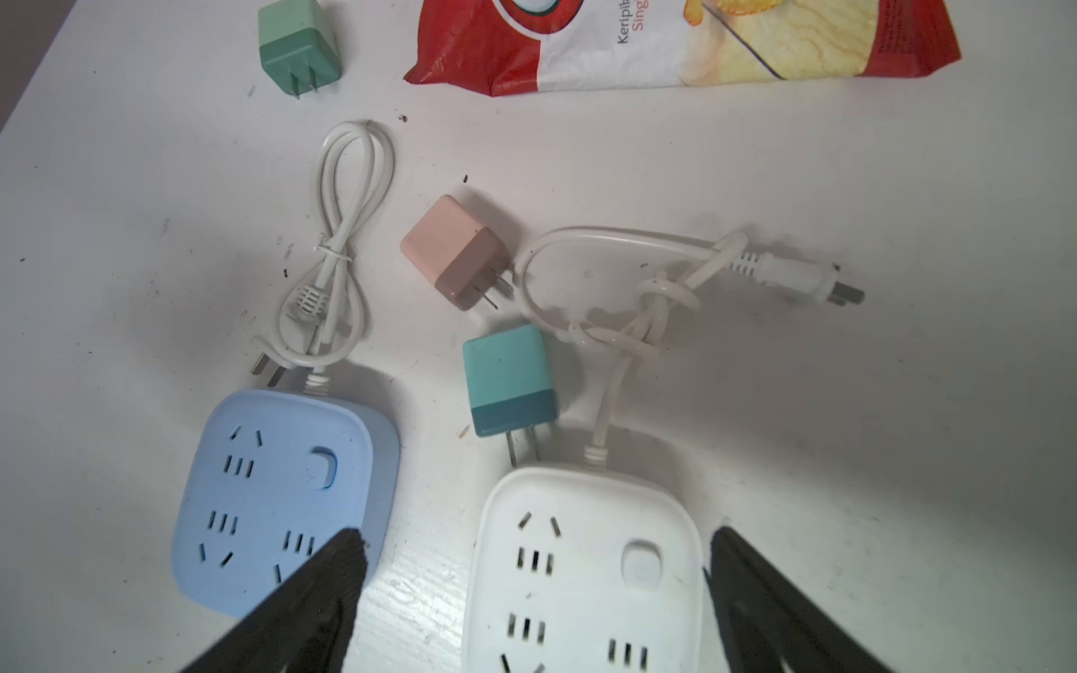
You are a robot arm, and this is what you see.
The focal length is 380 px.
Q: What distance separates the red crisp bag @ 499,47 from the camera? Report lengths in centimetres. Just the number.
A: 21.2
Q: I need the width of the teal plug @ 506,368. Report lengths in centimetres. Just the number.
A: 4.1
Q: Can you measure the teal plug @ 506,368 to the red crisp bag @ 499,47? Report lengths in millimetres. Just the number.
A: 168
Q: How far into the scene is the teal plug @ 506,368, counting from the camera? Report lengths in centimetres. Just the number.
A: 18.5
